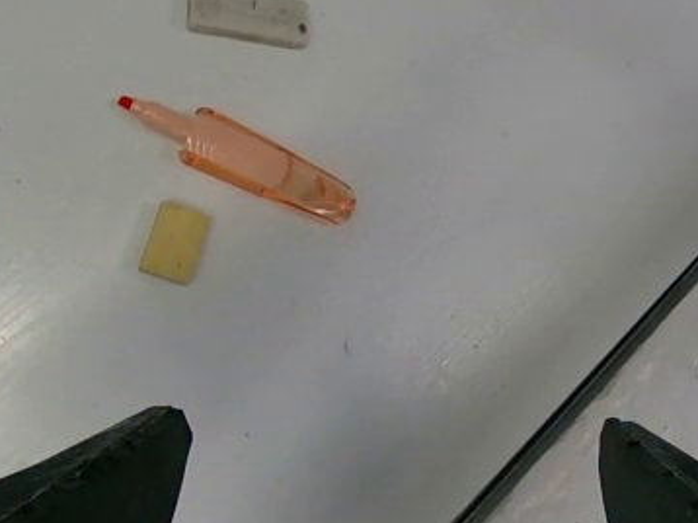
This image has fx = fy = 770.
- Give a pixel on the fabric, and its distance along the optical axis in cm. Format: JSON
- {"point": null, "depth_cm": null}
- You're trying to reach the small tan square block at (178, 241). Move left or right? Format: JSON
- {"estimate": "left"}
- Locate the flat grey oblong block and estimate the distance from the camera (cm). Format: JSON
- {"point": [248, 12], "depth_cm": 34.8}
